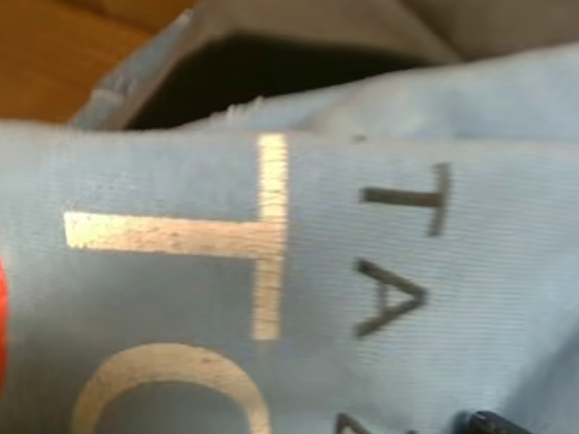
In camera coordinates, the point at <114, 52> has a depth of 12.4 inches.
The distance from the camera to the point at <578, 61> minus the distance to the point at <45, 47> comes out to -7.9 inches.
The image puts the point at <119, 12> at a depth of 12.7 inches.
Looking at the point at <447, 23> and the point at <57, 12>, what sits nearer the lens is the point at <447, 23>.
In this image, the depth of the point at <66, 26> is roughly 12.8 inches.
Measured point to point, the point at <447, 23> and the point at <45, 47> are 9.4 inches apart.
